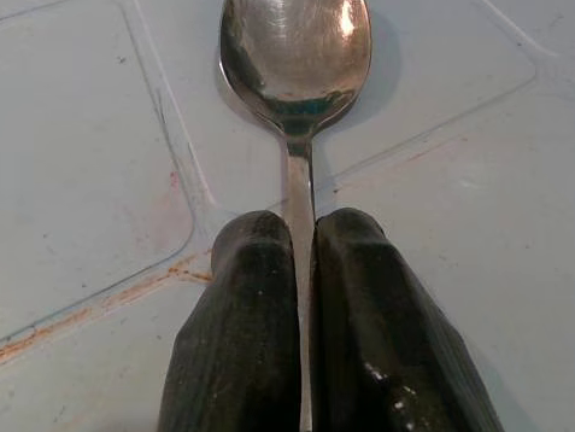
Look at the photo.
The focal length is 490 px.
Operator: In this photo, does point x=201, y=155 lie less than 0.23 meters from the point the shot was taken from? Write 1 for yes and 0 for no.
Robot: 1
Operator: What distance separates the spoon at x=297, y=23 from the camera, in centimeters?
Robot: ~12.3 centimeters
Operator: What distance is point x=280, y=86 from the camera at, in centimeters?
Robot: ~12.6 centimeters
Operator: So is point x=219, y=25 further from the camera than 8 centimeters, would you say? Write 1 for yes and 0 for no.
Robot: 1
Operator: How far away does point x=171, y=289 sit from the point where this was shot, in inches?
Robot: ~4.2 inches
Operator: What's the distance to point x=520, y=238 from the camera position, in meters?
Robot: ~0.118 meters
